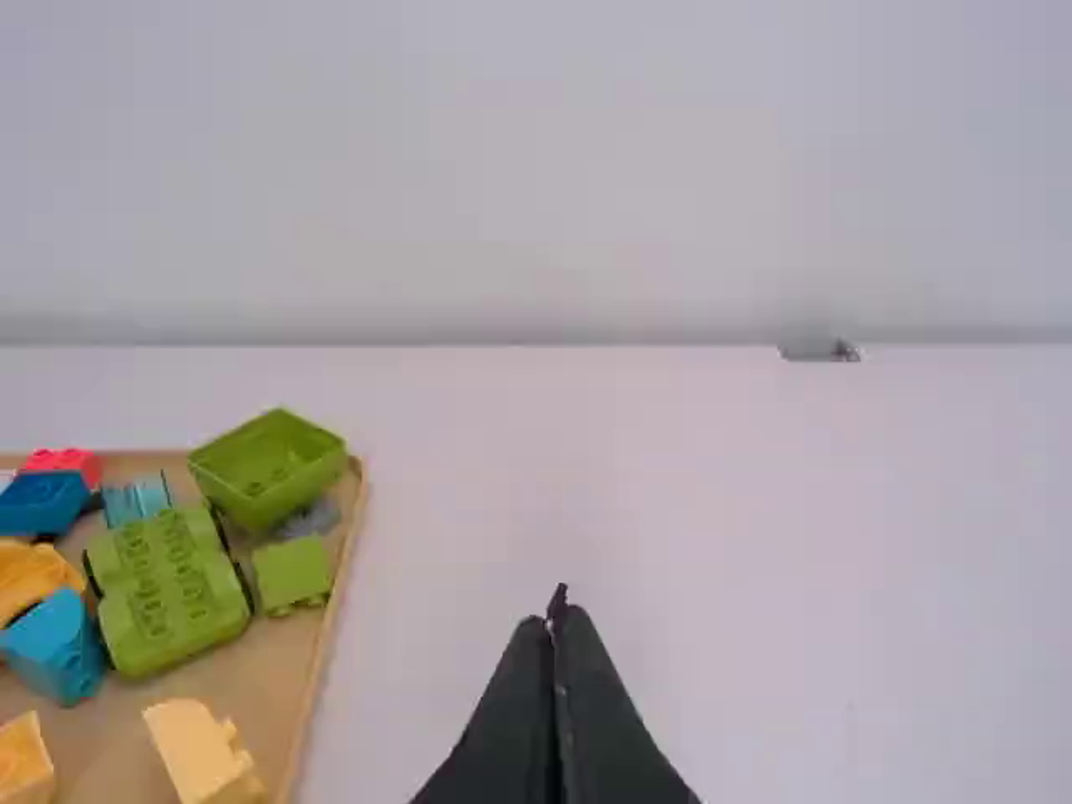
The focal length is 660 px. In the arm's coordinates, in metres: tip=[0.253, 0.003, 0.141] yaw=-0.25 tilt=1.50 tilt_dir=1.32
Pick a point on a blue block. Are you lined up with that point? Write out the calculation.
Blue block: at (54, 647)
Spot straight below the gripper: below the image
Error right in the image ≈ -0.205 m
Error up in the image ≈ 0.116 m
Image right, in the arm's axes = (cos(yaw), sin(yaw)) = (cos(-0.25), sin(-0.25)) = (0.969, -0.247)
Image up, in the arm's axes = (-sin(yaw), cos(yaw)) = (0.247, 0.969)
Move = error right × image right + error up × image up = -0.205 × (0.969, -0.247) + 0.116 × (0.247, 0.969) = (-0.170, 0.163) m
Target = tip + move = (0.253, 0.003) + (-0.170, 0.163) = (0.083, 0.166) m
Distance to move = √((-0.170)² + 0.163²) = 0.236 m
Lined up (within 0.02 m)? 0.236 ≥ 0.02, so no
